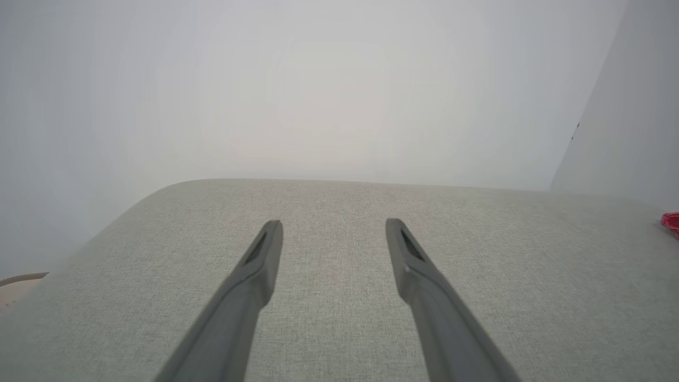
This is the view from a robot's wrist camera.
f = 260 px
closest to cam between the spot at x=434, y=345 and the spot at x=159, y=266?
The spot at x=434, y=345

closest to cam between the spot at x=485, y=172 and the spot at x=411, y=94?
The spot at x=411, y=94

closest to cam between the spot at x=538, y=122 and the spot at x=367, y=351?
The spot at x=367, y=351

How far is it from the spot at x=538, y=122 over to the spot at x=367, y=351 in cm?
74.7 cm

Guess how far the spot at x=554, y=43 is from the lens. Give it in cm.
58.7 cm

